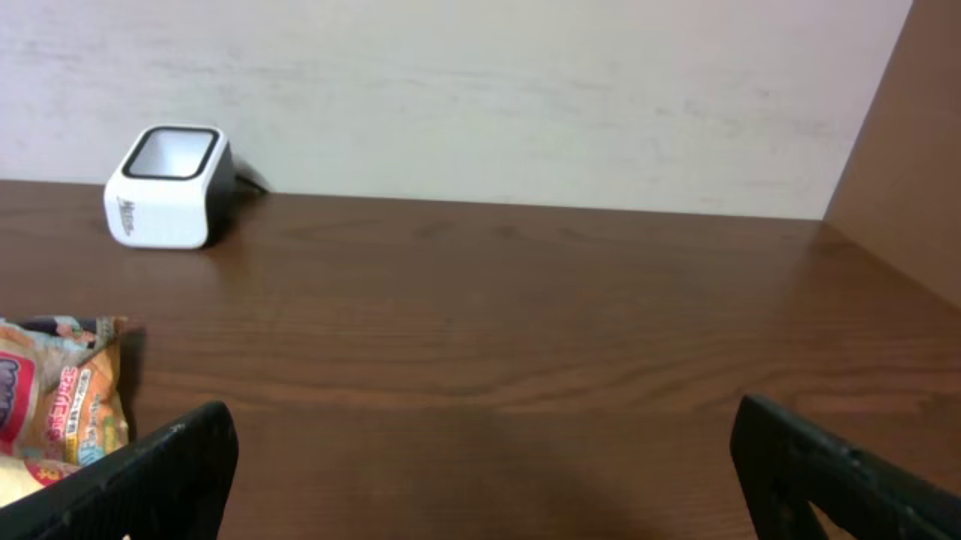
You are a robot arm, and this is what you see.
<question>Is the orange-printed packet near [62, 413] still farther away than 10 cm along the line the tool tip is pointing? Return JSON.</question>
<answer>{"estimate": true}</answer>
<question>How far do I shift left or right to line up with the orange-printed packet near [62, 413]? Report lengths in cm. Return JSON. Positive means right.</question>
<answer>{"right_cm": -22.0}</answer>
